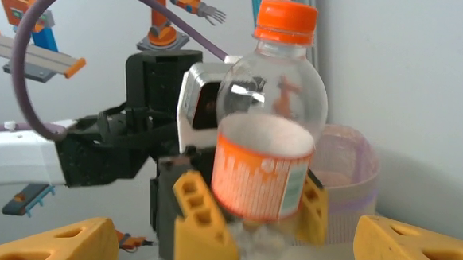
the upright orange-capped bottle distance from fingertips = 7.5 centimetres.
